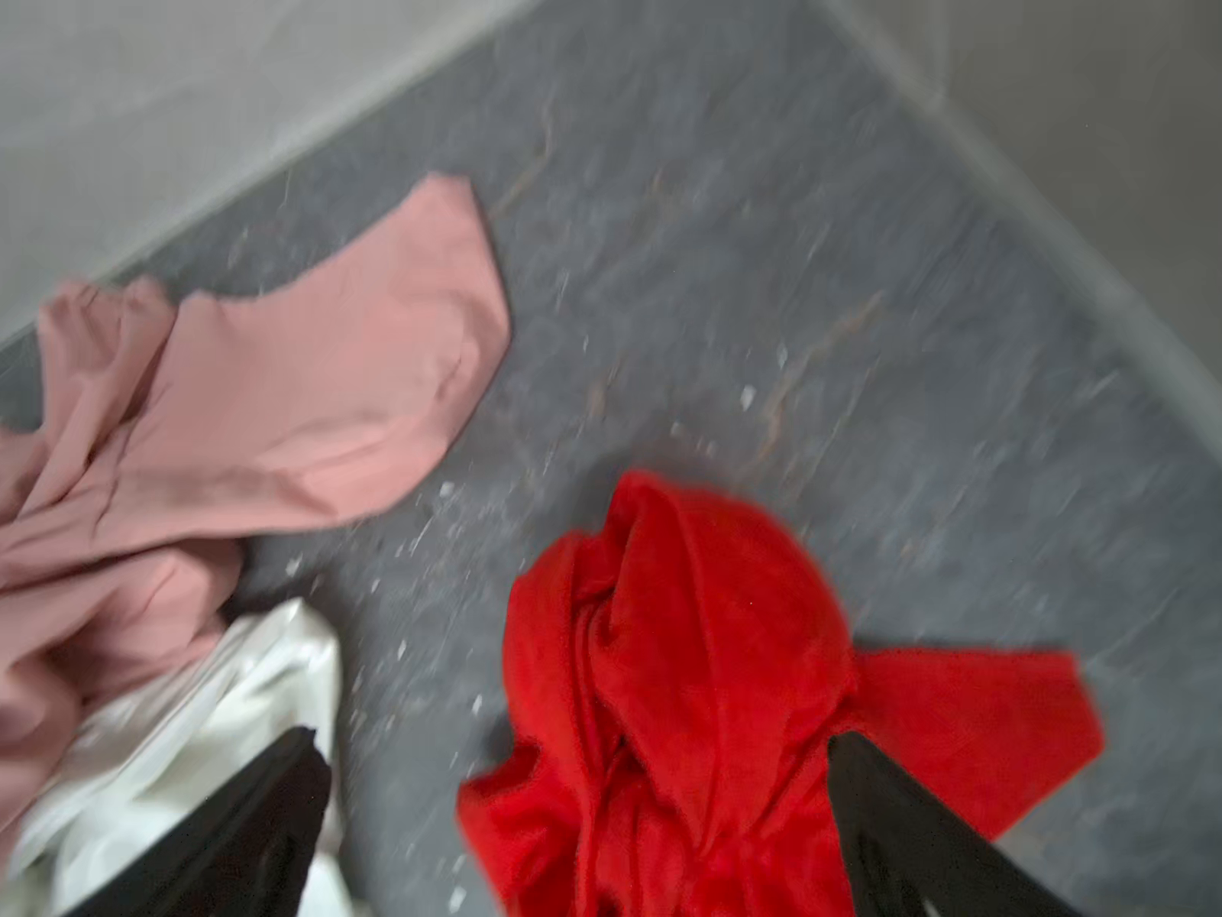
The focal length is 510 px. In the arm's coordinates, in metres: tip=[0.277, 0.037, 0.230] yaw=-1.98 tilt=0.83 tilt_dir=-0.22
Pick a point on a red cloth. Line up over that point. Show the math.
Red cloth: pixel (686, 676)
Spot straight below the gripper: (629, 701)
Offset right in the image: about 0.021 m
Offset up in the image: about 0.008 m
Image right, in the arm's axes = (cos(yaw), sin(yaw)) = (cos(-1.98), sin(-1.98)) = (-0.398, -0.917)
Image up, in the arm's axes = (-sin(yaw), cos(yaw)) = (0.917, -0.398)
Move = offset right * image right + offset up * image up = 0.021 * (-0.398, -0.917) + 0.008 * (0.917, -0.398) = (-0.001, -0.022) m
Target = tip + move = (0.277, 0.037) + (-0.001, -0.022) = (0.276, 0.015) m
Length of the move = sqrt((-0.001)^2 + (-0.022)^2) = 0.022 m
Lined up before moving (within 0.02 m)? 0.022 >= 0.02, so no
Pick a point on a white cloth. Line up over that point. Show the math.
White cloth: pixel (156, 750)
Spot straight below the gripper: (629, 701)
Offset right in the image: about -0.263 m
Offset up in the image: about -0.028 m
Image right, in the arm's axes = (cos(yaw), sin(yaw)) = (cos(-1.98), sin(-1.98)) = (-0.398, -0.917)
Image up, in the arm's axes = (-sin(yaw), cos(yaw)) = (0.917, -0.398)
Move = offset right * image right + offset up * image up = -0.263 * (-0.398, -0.917) + (-0.028) * (0.917, -0.398) = (0.079, 0.252) m
Target = tip + move = (0.277, 0.037) + (0.079, 0.252) = (0.356, 0.289) m
Length of the move = sqrt(0.079^2 + 0.252^2) = 0.264 m
Lined up before moving (within 0.02 m)? 0.264 >= 0.02, so no
